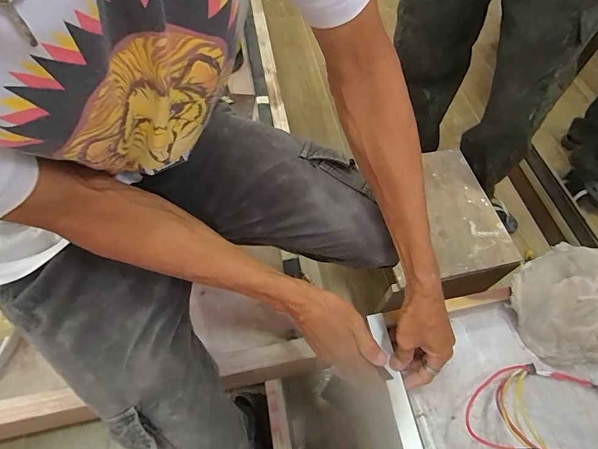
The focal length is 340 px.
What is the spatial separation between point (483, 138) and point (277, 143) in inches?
24.51

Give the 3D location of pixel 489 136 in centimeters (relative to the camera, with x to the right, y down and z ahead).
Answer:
(45.8, -21.0, 78.6)

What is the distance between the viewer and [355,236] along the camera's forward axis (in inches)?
16.23

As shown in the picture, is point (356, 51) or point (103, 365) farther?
point (103, 365)

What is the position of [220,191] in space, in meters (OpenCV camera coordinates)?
(-0.095, -0.041, 0.434)

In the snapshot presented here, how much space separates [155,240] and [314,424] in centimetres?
74.6

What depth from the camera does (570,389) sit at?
445mm

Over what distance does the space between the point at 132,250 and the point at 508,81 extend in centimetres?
73.8

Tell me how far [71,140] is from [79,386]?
281mm

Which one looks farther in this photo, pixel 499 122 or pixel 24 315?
pixel 499 122

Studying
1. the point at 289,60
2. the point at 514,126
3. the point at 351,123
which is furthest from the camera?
the point at 289,60

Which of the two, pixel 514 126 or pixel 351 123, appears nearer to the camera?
pixel 351 123

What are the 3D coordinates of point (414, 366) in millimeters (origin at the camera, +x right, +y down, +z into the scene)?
(155, 188, 444)

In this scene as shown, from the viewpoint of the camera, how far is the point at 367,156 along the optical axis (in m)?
0.350

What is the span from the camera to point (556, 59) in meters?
0.597

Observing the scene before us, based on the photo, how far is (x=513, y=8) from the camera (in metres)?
0.608

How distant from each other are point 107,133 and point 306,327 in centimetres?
27.8

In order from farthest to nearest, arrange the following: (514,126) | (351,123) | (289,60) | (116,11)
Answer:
(289,60)
(514,126)
(351,123)
(116,11)

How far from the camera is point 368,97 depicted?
1.066 feet

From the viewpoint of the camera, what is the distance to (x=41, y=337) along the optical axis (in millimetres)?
381

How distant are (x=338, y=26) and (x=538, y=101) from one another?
58.9 cm

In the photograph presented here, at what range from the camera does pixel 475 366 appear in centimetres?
46.1

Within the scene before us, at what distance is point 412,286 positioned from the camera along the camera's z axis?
0.385m
